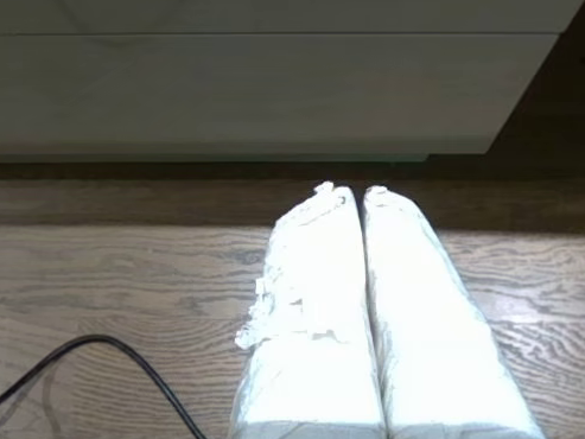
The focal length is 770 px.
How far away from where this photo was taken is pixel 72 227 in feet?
2.93

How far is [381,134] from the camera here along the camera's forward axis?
77.1 cm

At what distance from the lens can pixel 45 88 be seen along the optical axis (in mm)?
677

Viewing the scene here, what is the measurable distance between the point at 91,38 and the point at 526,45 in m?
0.34

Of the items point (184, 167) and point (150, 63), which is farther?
point (184, 167)

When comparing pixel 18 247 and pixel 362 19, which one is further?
pixel 18 247

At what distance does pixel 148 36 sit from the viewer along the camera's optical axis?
590 millimetres

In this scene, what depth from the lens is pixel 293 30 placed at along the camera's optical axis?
0.58 m

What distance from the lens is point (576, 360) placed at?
0.83 metres

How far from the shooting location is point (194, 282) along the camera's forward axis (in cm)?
87.1

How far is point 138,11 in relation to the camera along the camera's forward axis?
55.9 cm

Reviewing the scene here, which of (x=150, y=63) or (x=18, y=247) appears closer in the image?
(x=150, y=63)

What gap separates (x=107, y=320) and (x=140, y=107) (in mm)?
272

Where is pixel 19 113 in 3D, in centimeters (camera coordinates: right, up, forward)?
(-26.0, 10.0, 72.6)

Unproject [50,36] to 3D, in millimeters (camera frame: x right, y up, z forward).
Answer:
(-187, 141, 591)

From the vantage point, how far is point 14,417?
32.64 inches

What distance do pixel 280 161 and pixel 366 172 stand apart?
0.10 metres

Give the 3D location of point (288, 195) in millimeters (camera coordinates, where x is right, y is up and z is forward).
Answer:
(-6, 28, 896)

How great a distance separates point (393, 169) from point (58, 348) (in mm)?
437

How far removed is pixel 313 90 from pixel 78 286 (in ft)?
1.25

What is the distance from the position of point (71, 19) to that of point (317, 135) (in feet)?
0.93
